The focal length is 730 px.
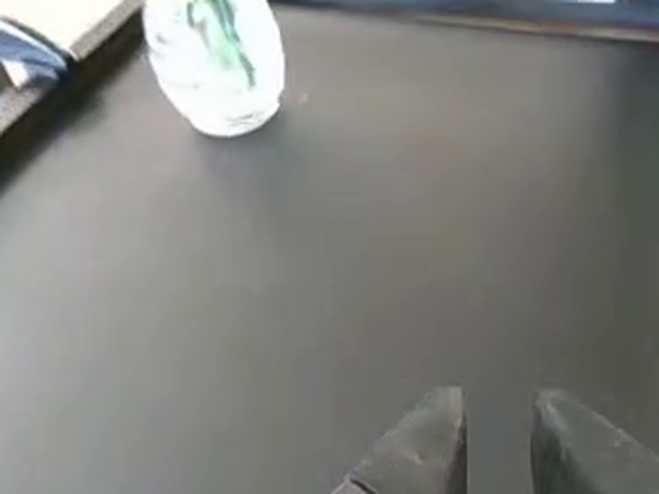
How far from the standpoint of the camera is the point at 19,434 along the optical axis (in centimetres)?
31.7

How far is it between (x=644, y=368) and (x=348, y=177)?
0.625 ft

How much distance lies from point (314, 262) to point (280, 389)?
7.4 cm

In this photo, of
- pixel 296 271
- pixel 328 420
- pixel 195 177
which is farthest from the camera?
pixel 195 177

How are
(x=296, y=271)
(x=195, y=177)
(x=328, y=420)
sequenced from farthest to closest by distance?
(x=195, y=177) > (x=296, y=271) > (x=328, y=420)

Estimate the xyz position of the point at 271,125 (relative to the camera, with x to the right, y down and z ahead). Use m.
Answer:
(-0.032, -0.072, 0.452)

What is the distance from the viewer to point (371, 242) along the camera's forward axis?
36.5 cm

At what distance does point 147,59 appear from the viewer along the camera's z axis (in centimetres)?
53.1

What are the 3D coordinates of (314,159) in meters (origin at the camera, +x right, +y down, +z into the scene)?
(-0.007, -0.049, 0.421)

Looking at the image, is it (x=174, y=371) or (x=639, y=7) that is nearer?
(x=174, y=371)

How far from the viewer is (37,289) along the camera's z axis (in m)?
0.38

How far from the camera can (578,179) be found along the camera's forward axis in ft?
1.22

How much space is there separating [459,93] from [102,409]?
26.9 cm

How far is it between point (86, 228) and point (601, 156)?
0.908 ft

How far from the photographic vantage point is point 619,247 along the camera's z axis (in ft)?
1.10

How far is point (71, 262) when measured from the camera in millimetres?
391

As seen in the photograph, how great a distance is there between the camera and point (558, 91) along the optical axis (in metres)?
0.43

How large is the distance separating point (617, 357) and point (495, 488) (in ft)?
0.26

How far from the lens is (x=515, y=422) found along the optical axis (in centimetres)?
27.7

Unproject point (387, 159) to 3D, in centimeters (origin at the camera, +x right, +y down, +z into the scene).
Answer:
(3.3, -4.8, 41.1)

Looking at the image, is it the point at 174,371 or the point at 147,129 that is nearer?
the point at 174,371

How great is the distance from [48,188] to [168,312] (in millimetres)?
134

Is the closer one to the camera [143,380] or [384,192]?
[143,380]
